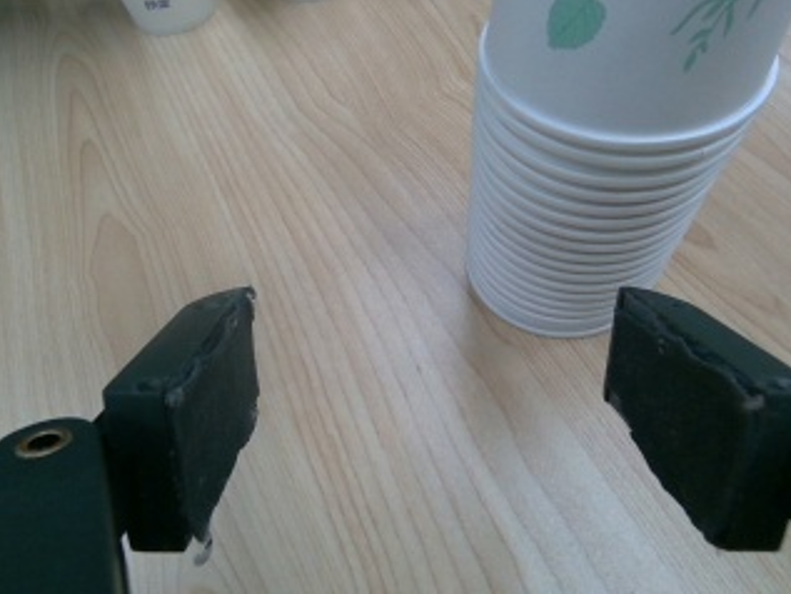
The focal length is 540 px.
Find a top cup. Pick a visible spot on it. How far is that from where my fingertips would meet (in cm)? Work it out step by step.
Where the fingertips would meet: at (430, 335), depth ≈ 11.2 cm
Top cup: at (637, 66), depth ≈ 10.8 cm
Forward = object depth - fingertip depth = 10.8 - 11.2 = -0.4 cm
Right of the fingertips ≈ 4.1 cm
Down from the fingertips ≈ -5.4 cm
Straight-line distance = sqrt(forward^2 + right^2 + down^2) = sqrt((-0.4)^2 + 4.1^2 + (-5.4)^2) = 6.8 cm
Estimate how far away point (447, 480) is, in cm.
17.7
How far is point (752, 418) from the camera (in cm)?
6.6
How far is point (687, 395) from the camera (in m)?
0.078
